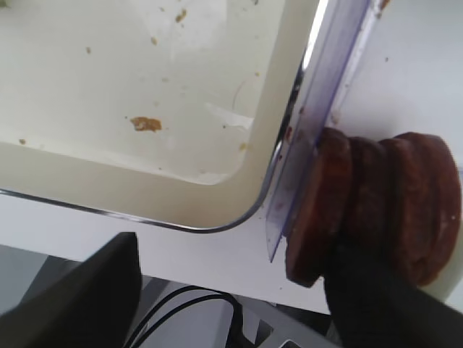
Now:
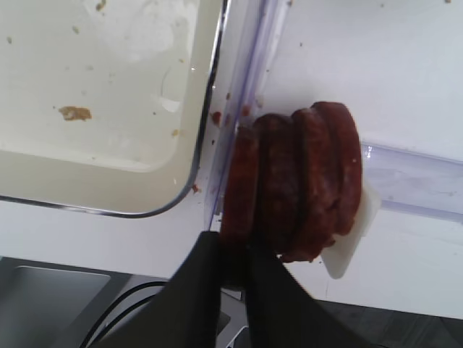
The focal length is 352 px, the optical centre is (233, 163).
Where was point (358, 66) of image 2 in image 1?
[449, 83]
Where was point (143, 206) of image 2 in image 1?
[208, 221]
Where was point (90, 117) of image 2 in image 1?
[160, 128]
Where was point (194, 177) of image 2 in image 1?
[264, 195]
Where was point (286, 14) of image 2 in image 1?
[373, 27]
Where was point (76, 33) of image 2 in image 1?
[154, 45]
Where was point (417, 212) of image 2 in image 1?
out of view
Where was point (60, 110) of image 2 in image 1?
[131, 120]
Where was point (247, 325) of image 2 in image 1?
[291, 339]
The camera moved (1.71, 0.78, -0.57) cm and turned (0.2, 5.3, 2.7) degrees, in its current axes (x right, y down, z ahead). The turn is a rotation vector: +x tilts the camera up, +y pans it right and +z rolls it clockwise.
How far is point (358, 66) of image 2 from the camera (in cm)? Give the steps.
Match in image 1: (449, 83)
Lens distortion: small
Corrected for the turn = (449, 83) rotated by (-0.2, -5.3, -2.7) degrees = (403, 79)
Parallax in x = 403 - 358 = 45 px
Pixels from centre = 403 - 233 = 170 px
Depth = (focal length * move right - pixels from centre * move ahead) / parallax = (352 * 1.71 - 170 * (-0.57)) / 45 = (601.92 - (-96.9)) / 45 = 698.82 / 45 = 15.5 cm
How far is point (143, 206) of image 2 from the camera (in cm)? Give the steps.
Match in image 1: (208, 221)
Lens distortion: small
Corrected for the turn = (208, 221) rotated by (-0.2, -5.3, -2.7) degrees = (178, 225)
Parallax in x = 178 - 143 = 35 px
Pixels from centre = 178 - 233 = -55 px
Depth = (focal length * move right - pixels from centre * move ahead) / parallax = (352 * 1.71 - (-55) * (-0.57)) / 35 = (601.92 - 31.35) / 35 = 570.57 / 35 = 16.3 cm
